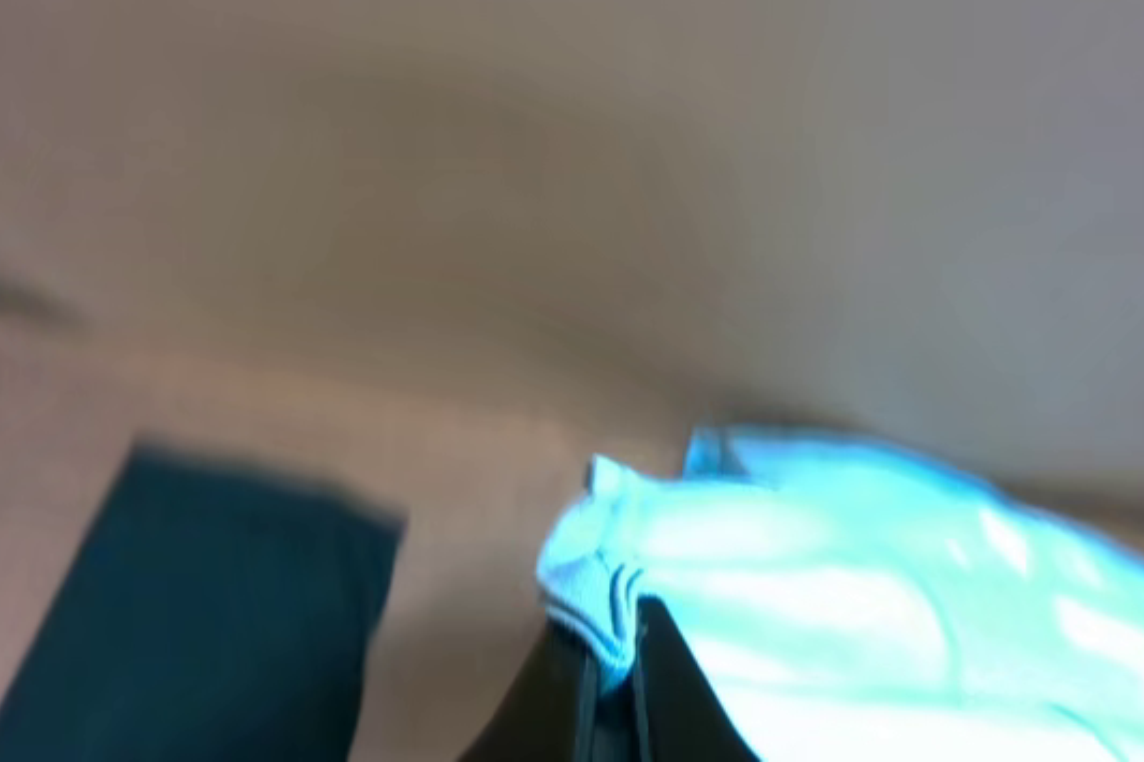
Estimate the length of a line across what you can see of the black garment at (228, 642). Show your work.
Actual span ~ 20.4 cm
Edges: (55, 601), (362, 674)
Apparent span = sqrt((362 - 55)**2 + (674 - 601)**2) = 316 px
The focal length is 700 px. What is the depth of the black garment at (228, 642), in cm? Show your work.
Depth = focal length * actual span / apparent span = 700 * 20.4 / 316 = 45.2 cm
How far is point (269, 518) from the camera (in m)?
0.498
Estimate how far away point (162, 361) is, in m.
0.540
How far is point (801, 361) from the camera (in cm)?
41.5
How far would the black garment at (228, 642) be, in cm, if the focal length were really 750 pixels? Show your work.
Depth = focal length * actual span / apparent span = 750 * 20.4 / 316 = 48.4 cm
